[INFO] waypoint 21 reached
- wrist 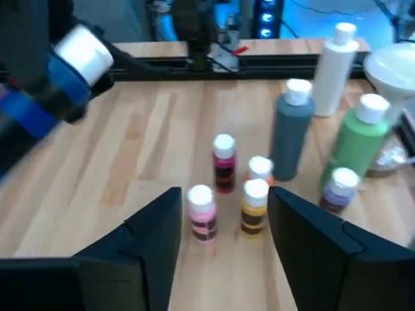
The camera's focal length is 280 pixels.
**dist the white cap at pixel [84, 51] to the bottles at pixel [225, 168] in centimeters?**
around 26.5 centimetres

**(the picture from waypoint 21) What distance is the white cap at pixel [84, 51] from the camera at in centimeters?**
around 14.6 centimetres

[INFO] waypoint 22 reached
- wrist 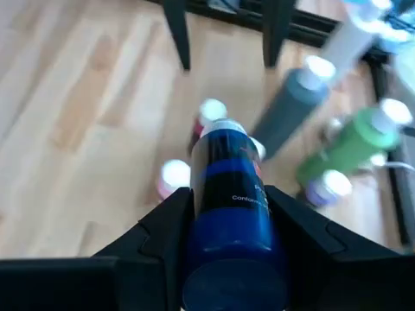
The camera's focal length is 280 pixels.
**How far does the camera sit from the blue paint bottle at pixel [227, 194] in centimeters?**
around 8.9 centimetres

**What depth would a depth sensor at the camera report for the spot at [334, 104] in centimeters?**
around 48.7 centimetres

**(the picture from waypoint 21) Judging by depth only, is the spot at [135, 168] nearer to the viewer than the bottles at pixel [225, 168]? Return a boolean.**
false

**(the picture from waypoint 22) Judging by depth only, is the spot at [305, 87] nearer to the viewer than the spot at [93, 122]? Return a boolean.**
true

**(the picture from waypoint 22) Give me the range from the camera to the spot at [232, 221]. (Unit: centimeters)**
around 7.9 centimetres

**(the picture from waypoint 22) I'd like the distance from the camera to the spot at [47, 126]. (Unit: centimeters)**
around 36.5 centimetres

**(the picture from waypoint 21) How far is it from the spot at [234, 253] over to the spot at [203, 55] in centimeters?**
around 41.6 centimetres

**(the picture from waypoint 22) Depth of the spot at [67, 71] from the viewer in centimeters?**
around 41.1 centimetres

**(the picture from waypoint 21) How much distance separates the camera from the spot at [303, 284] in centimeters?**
around 8.1 centimetres

